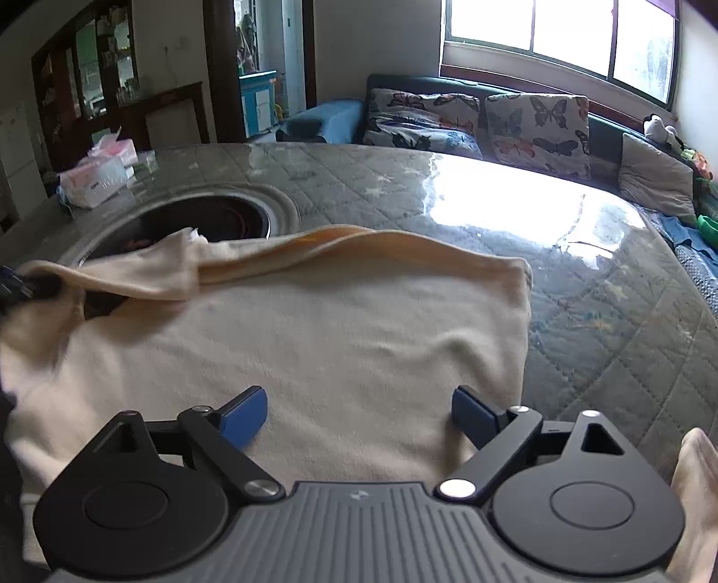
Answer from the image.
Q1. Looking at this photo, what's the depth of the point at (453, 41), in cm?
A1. 177.5 centimeters

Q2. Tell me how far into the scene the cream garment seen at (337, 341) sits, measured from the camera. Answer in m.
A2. 0.194 meters

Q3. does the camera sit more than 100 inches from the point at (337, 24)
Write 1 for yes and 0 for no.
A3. 0

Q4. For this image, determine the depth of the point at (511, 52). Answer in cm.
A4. 165.2 centimeters

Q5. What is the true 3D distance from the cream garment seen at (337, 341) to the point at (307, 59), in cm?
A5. 213.0 centimeters

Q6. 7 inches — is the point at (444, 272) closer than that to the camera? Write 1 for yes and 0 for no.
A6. 0

